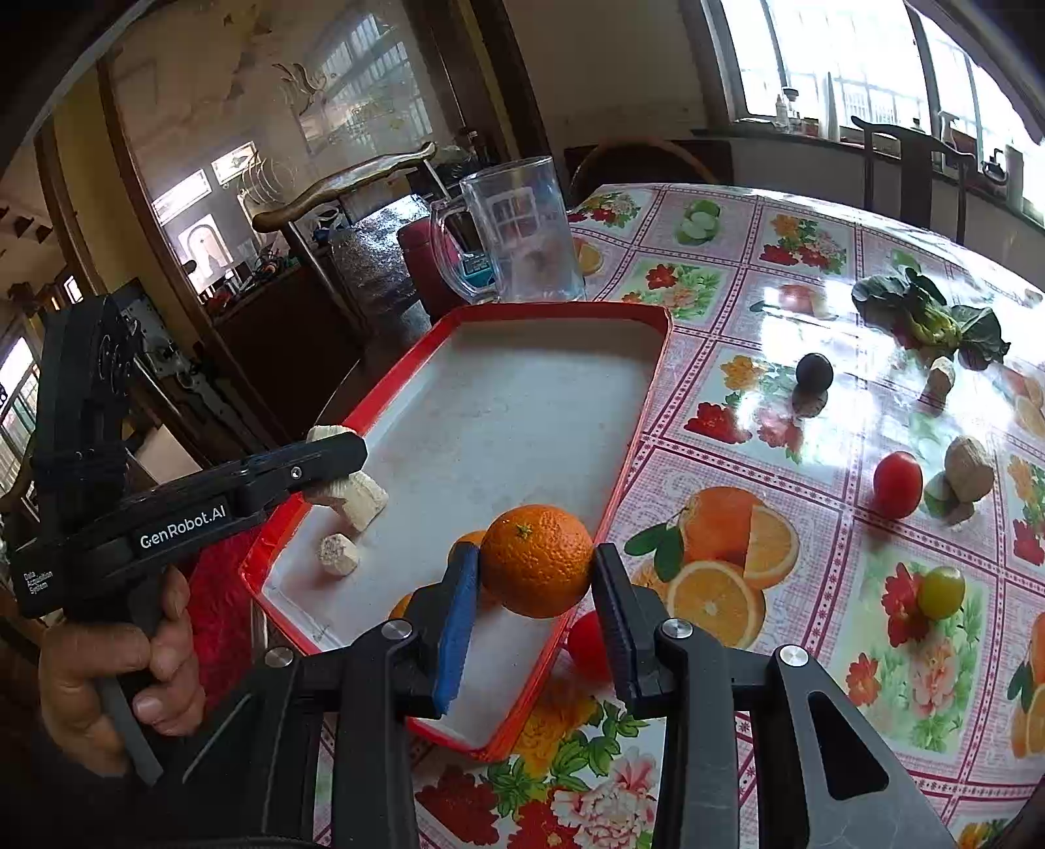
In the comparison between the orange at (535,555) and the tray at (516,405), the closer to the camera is the orange.
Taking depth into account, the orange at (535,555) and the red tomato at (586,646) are 2 inches apart.
